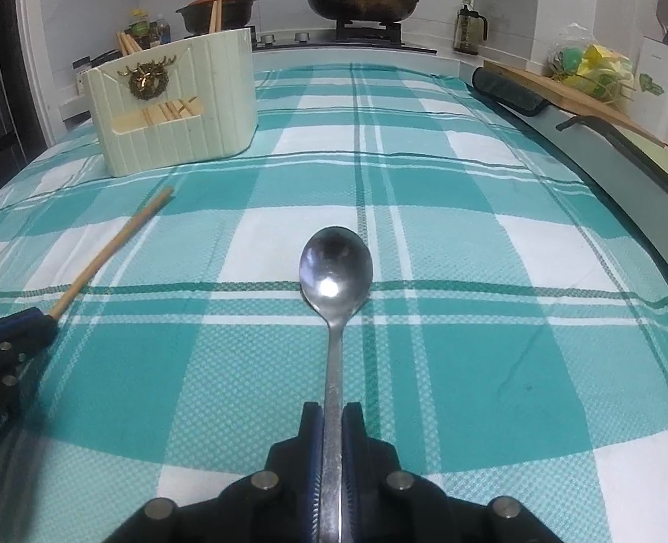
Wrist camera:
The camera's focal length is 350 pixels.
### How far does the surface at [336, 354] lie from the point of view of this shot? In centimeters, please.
Maybe 14.0 centimeters.

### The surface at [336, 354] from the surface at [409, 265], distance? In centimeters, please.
Around 7.0 centimeters, point to point.

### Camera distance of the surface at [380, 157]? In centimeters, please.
I'd say 29.5 centimeters.

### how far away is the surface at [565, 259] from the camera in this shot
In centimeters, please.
19.5 centimeters, roughly.

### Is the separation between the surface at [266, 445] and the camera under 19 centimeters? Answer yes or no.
Yes

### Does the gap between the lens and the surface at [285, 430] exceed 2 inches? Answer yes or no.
Yes

